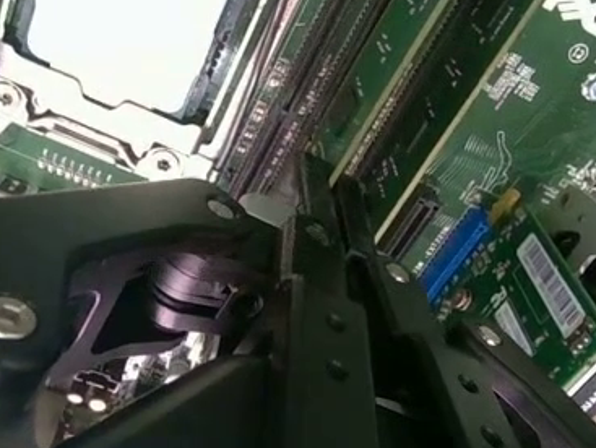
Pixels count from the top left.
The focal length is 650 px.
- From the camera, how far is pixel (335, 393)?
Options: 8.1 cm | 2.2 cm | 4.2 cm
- 8.1 cm
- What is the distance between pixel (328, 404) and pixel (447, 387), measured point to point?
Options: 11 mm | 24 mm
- 24 mm
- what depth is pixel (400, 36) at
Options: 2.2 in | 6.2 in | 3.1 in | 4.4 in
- 6.2 in
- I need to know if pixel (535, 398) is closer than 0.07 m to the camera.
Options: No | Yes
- No
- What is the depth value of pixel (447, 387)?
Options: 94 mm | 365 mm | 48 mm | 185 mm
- 94 mm
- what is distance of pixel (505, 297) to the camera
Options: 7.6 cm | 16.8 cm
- 16.8 cm
